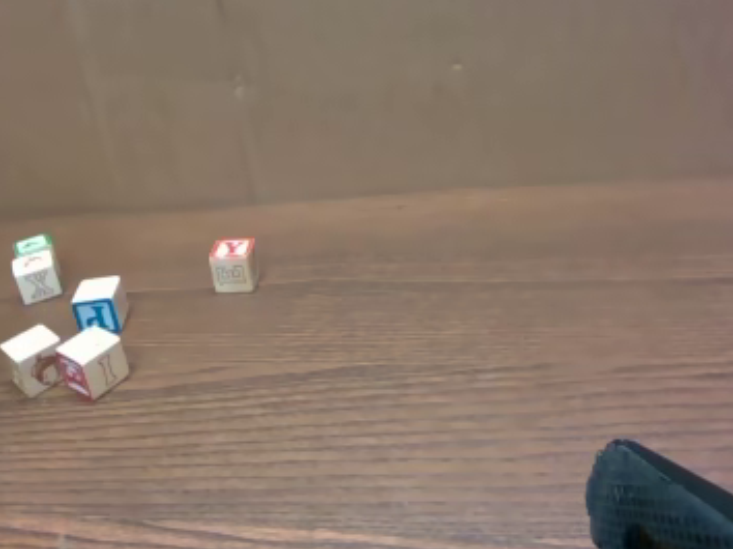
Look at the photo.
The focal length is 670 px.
<question>Along the gripper's pointing direction, how far is the fingertip plane from the small white letter cube at (30, 351)?</question>
<answer>Approximately 11.0 inches</answer>
<question>how much left or right till im lined up with the small white letter cube at (30, 351)</question>
<answer>Left 6.1 inches</answer>
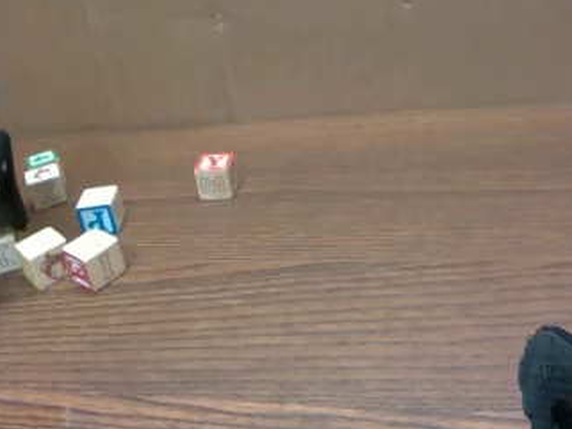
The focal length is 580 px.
<question>Along the gripper's pointing direction, how far is the fingertip plane from the small white letter cube at (40, 250)?</question>
<answer>Approximately 11.0 inches</answer>
<question>how much left or right till im lined up with the small white letter cube at (40, 250)</question>
<answer>Left 6.1 inches</answer>
